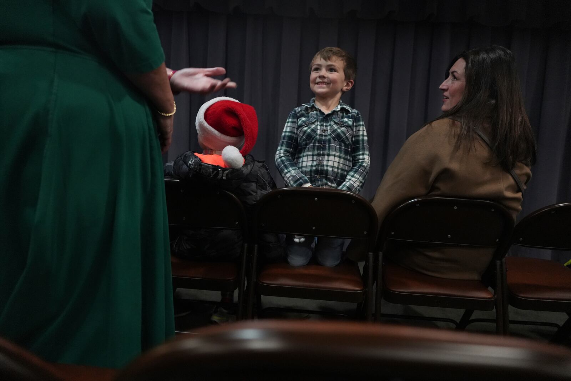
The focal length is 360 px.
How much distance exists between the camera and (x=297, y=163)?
2.39 meters

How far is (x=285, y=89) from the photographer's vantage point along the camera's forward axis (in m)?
3.42

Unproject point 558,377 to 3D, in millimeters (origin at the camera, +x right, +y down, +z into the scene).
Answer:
(174, 119, 230)

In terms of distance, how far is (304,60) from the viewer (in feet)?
11.2

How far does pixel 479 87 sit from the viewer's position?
1654 millimetres

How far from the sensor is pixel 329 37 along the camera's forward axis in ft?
10.9

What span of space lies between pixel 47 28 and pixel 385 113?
3.15 m

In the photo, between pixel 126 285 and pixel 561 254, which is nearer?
pixel 126 285

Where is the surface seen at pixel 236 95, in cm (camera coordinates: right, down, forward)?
(-48, -92, 350)

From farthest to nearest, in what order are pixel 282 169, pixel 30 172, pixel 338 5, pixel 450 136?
pixel 338 5, pixel 282 169, pixel 450 136, pixel 30 172

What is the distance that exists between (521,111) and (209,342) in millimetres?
1798

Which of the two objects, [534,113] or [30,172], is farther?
[534,113]

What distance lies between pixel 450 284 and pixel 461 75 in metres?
1.11

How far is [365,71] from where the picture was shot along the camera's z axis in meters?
3.38

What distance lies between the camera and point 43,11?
69 cm

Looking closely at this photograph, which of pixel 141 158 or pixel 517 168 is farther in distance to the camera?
pixel 517 168

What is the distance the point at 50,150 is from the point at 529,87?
12.9 ft

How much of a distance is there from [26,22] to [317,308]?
6.49 feet

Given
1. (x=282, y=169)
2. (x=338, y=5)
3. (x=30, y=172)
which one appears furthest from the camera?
(x=338, y=5)

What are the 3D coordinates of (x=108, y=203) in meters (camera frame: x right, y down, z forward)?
(-0.38, 0.03, 0.77)

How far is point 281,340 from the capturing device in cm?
24

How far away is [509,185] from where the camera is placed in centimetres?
151

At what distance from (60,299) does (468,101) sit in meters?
1.72
